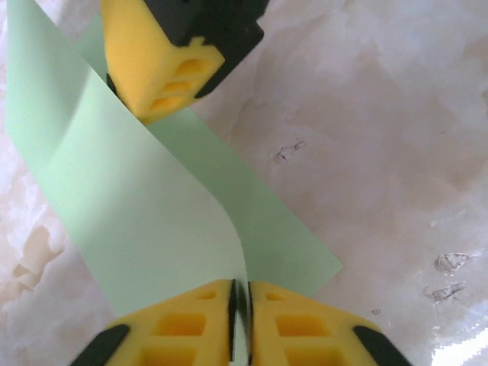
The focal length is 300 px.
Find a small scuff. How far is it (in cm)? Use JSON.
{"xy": [287, 152], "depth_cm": 12.8}
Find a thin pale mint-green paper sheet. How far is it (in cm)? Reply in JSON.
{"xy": [285, 255], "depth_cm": 12.4}
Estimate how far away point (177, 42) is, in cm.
6.6
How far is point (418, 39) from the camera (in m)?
0.113
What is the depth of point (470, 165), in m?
0.103
